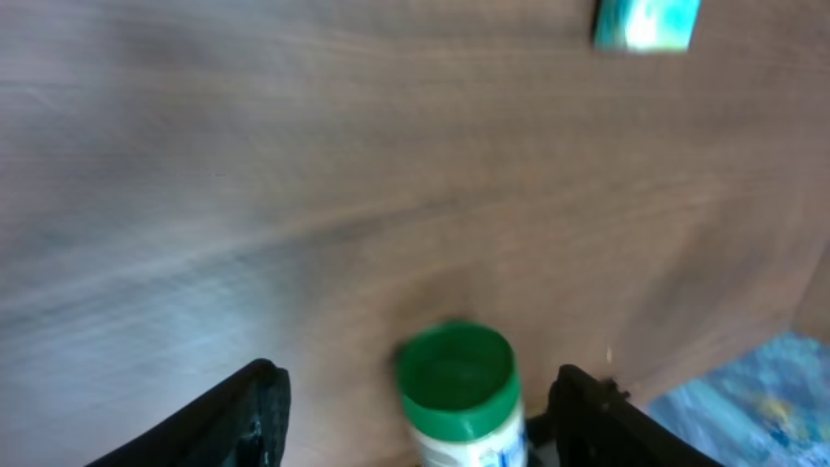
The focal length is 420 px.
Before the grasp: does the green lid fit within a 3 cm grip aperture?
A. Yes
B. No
B.
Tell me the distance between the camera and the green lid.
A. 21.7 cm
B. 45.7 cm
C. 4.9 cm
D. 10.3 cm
A.
